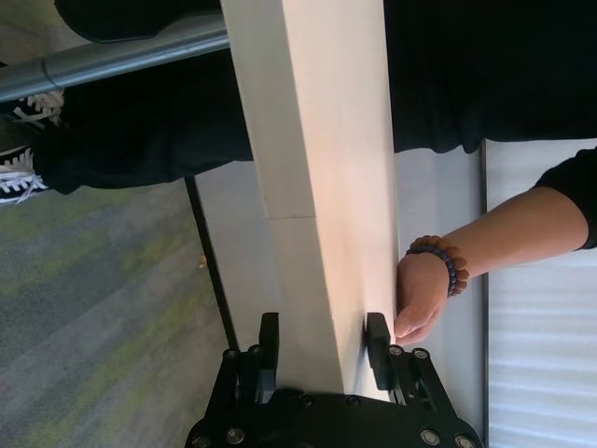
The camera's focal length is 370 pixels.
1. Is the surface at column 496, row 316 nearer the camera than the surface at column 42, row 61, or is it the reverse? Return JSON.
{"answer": "surface at column 42, row 61"}
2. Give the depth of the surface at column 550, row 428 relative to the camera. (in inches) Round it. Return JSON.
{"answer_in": 50}
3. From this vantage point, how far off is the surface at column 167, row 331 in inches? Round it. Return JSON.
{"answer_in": 47}
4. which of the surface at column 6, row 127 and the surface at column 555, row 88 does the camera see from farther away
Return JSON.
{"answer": "surface at column 6, row 127"}
